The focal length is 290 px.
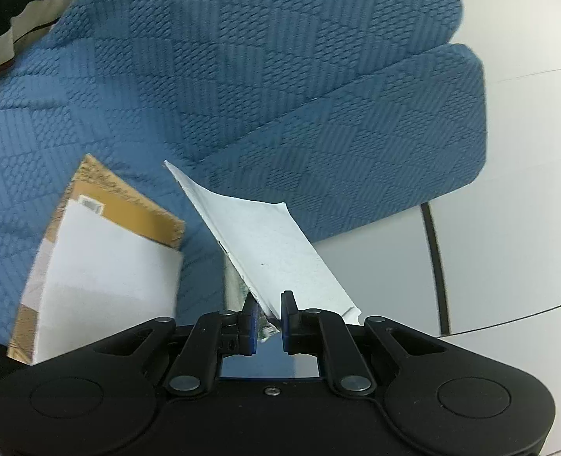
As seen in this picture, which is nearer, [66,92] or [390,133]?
[66,92]

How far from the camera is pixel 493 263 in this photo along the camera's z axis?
1.853ft

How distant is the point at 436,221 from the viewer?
677mm

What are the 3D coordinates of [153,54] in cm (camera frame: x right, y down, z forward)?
(-18.4, -25.8, 34.6)

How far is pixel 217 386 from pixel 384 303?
0.711 metres

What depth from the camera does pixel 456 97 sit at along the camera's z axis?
0.393 m

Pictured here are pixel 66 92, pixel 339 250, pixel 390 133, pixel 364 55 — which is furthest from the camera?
pixel 339 250

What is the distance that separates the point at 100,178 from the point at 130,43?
0.205m

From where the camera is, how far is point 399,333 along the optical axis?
0.289 feet

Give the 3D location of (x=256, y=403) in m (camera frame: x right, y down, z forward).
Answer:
(-0.005, 0.038, 0.054)

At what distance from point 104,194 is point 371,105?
0.411 meters

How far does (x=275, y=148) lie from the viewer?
497mm

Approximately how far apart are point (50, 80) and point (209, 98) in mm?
259

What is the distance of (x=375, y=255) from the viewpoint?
74.3 centimetres

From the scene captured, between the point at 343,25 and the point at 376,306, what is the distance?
2.072 ft

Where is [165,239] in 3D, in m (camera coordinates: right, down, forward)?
(-0.163, 0.016, 0.393)

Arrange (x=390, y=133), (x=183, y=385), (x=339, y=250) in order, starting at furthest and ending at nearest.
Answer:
(x=339, y=250) → (x=390, y=133) → (x=183, y=385)

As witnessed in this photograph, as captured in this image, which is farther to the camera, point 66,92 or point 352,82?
point 352,82

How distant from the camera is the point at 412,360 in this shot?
0.066m

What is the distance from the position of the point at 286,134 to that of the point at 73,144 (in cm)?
33.6

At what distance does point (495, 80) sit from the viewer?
0.634 meters

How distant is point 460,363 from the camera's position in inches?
2.42

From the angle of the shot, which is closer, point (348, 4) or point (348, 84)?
point (348, 4)
